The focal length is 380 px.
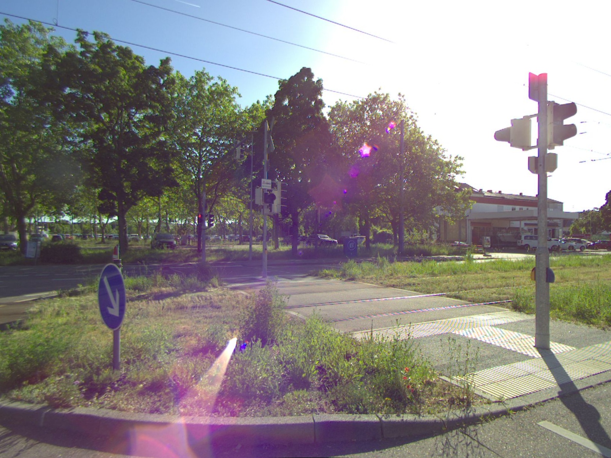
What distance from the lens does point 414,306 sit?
7701 mm

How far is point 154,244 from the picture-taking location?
35086mm

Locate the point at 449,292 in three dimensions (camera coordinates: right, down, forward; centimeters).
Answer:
(361, 154, 935)

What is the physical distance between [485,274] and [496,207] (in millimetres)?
52001

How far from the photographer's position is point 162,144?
937 inches

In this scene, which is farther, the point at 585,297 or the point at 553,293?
the point at 553,293

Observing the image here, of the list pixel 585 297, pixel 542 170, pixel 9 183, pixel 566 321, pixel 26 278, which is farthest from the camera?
pixel 9 183

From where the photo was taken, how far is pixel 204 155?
33496 millimetres

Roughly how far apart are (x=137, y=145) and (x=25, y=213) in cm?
1281

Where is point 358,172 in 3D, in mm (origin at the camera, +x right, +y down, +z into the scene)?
(4229, -4293, 29589)

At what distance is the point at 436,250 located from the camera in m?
35.4

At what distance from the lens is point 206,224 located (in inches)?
879

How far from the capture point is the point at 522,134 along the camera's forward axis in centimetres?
513

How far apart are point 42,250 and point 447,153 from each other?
132 feet

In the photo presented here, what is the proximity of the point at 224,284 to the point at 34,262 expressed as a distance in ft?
51.9

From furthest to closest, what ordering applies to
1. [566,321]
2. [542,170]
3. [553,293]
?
[553,293], [566,321], [542,170]

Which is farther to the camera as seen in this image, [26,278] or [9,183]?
[9,183]

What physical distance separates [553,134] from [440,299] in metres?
4.58

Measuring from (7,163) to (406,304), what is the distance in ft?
109

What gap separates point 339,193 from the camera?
29674mm

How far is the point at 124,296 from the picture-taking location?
8.87 meters

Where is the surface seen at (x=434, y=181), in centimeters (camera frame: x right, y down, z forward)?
(1469, -524, 4263)

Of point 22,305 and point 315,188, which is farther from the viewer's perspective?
point 315,188
